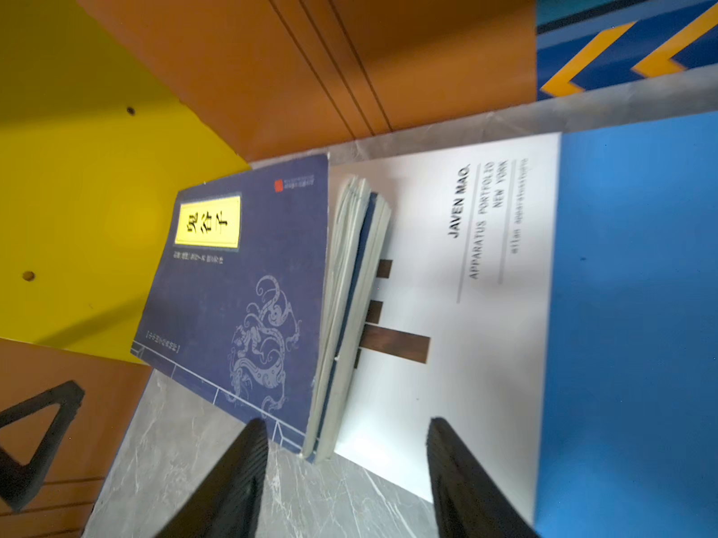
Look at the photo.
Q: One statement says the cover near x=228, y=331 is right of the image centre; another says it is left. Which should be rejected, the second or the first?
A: the first
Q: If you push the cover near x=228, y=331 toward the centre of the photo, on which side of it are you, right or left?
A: left
